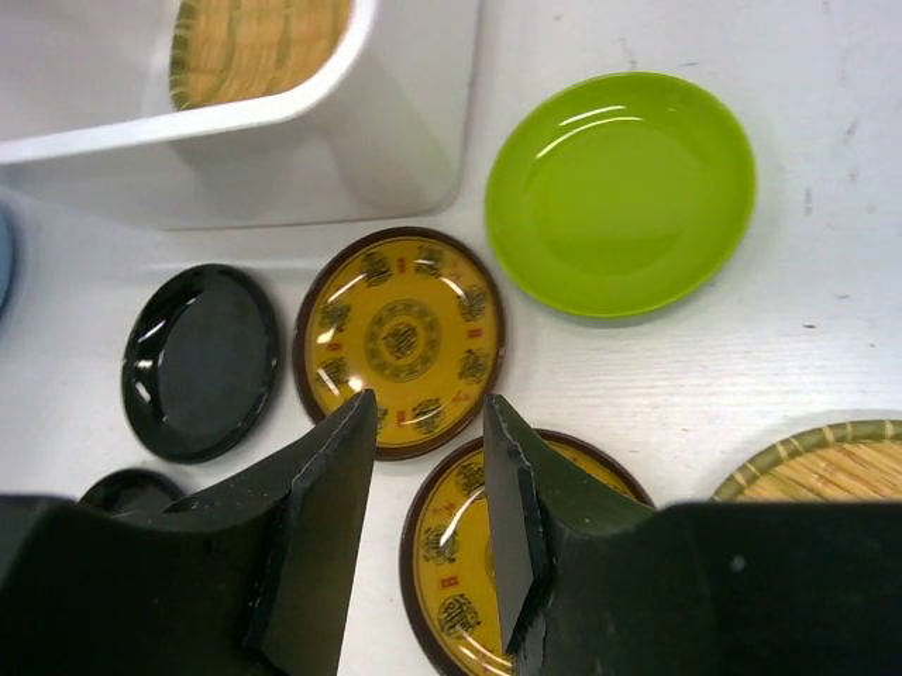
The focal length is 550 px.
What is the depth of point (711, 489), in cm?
28.2
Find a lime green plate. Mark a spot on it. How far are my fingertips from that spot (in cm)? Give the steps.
Where the fingertips would meet: at (428, 407), depth ≈ 14.9 cm
Lime green plate: at (620, 190), depth ≈ 32.5 cm
Forward = object depth − fingertip depth = 32.5 − 14.9 = 17.6 cm
Right of the fingertips ≈ 10.6 cm
Down from the fingertips ≈ -10.8 cm
Total distance = √(forward² + right² + down²) = √(17.6² + 10.6² + (-10.8)²) = 23.2 cm
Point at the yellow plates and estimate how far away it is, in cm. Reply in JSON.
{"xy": [398, 342], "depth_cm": 36.2}
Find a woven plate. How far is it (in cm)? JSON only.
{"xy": [818, 466], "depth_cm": 25.4}
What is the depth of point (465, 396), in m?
0.33
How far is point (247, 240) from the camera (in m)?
0.43
